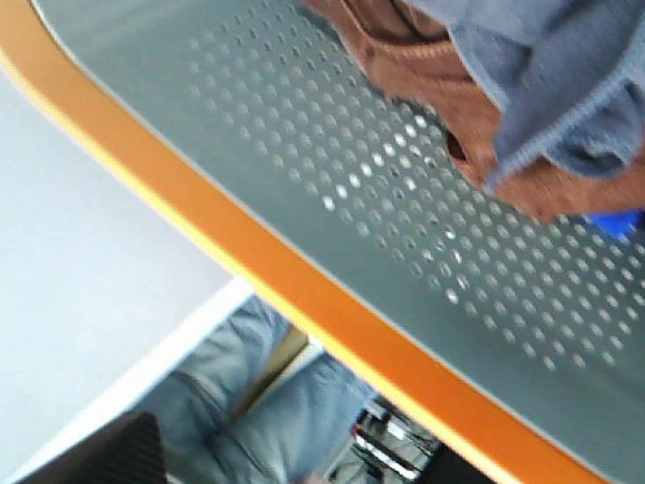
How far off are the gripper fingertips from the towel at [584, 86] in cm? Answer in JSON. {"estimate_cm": 15.2}
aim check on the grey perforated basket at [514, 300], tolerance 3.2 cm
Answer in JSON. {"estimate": false}
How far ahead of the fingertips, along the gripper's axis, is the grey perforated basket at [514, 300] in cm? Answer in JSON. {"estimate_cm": 18.1}
